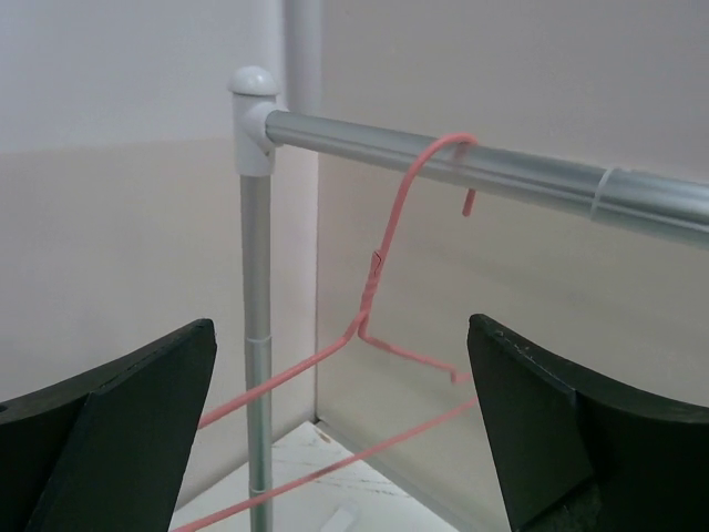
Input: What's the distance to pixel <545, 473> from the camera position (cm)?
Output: 8.9
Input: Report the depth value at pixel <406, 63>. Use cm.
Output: 55.3
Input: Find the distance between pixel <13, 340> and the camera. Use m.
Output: 0.444
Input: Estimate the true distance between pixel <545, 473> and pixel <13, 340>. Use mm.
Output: 529
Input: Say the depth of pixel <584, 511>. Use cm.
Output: 7.5
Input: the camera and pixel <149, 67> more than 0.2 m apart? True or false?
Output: true
